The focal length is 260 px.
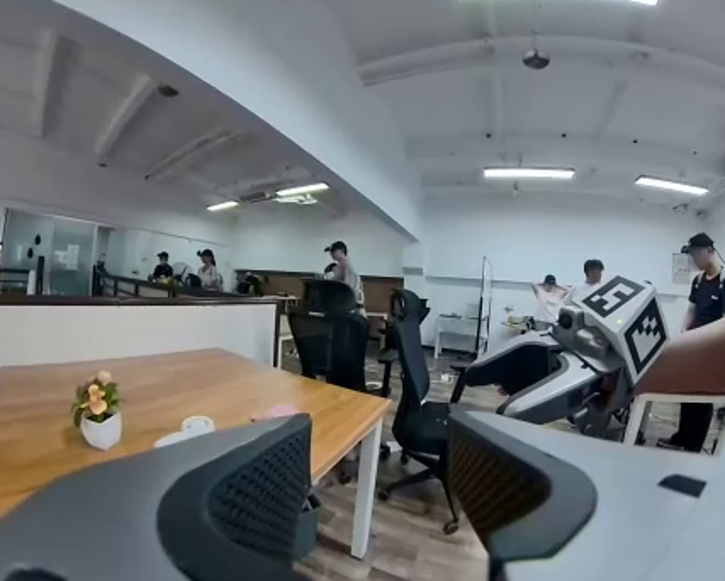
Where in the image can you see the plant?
(97, 410)

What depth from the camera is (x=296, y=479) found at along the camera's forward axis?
7.9 cm

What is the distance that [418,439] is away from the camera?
1.069m

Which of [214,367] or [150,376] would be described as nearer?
[150,376]

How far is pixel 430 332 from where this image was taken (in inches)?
179.51

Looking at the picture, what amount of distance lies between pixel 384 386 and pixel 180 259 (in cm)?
637.2

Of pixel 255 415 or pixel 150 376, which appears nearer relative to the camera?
pixel 255 415

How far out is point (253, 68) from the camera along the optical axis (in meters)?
1.291

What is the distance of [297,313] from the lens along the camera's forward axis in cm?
139.4

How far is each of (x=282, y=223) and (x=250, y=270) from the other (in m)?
1.419

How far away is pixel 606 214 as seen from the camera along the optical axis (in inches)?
134.29

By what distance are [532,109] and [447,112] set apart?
108.1 cm

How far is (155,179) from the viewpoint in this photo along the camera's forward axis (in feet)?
16.009

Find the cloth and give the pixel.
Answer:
[272,415]

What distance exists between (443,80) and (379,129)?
96.6cm

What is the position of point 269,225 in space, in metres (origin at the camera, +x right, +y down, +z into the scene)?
(-2.226, -1.549, 5.868)

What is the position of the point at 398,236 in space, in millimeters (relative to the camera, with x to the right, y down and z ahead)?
(693, -1051, 4940)

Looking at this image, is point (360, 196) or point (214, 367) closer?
point (214, 367)

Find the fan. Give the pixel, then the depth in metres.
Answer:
(187, 428), 0.460 metres

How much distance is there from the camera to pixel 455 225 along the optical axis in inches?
178.78
